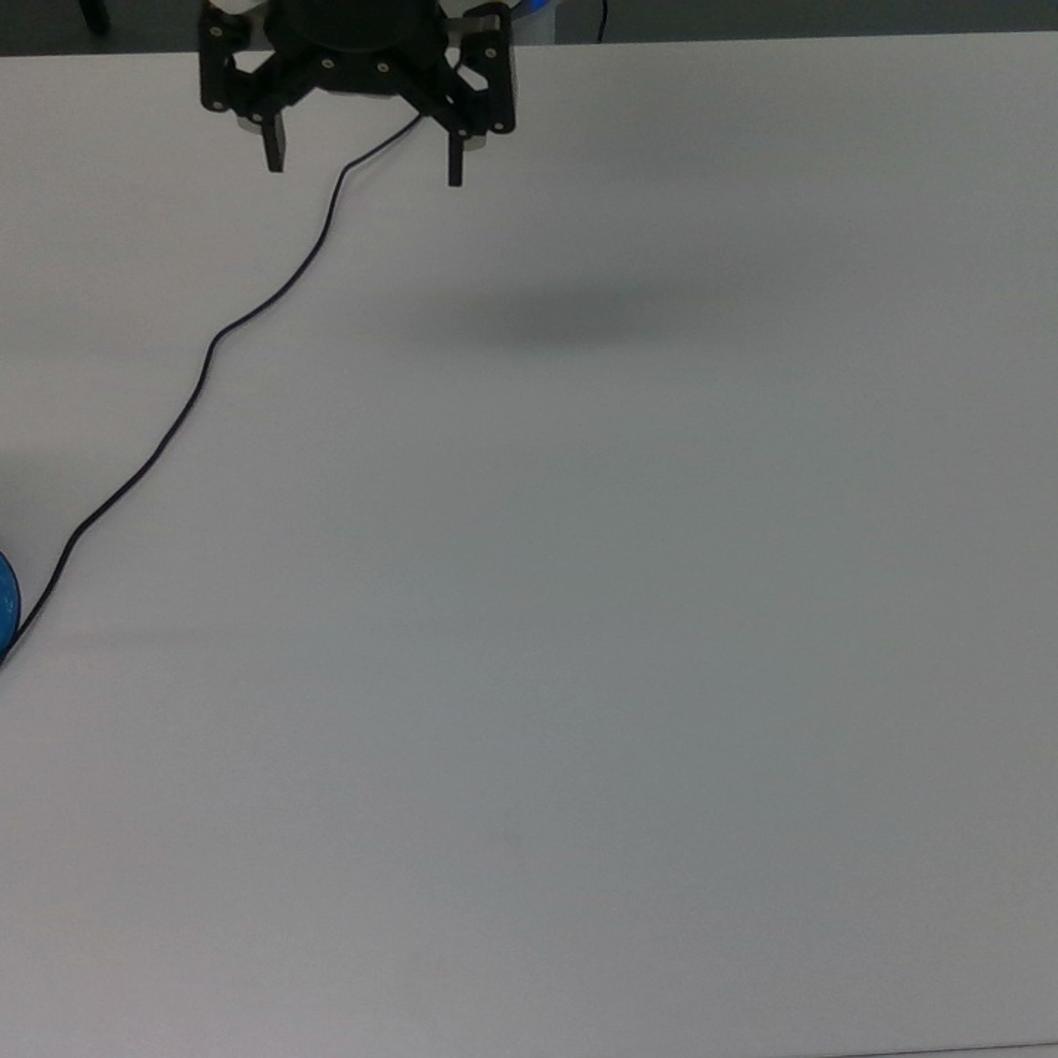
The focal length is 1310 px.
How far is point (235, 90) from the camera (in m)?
0.63
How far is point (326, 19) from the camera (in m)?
0.56
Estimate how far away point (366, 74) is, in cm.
61.6
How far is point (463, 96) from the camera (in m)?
0.65
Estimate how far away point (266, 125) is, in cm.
64.8
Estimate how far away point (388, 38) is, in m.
0.57
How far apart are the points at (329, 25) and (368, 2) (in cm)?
2.1
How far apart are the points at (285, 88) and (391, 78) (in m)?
0.05
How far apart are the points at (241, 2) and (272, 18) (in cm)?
10.0
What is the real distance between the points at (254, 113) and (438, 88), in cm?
9.1
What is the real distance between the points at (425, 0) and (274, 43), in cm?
8.0
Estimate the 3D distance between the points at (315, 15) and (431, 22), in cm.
5.9
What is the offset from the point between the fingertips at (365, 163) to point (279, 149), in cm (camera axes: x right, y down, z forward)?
-4.1, -0.3, -1.5
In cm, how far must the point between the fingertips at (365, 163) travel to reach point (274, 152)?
4.9
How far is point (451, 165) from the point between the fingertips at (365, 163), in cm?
5.0
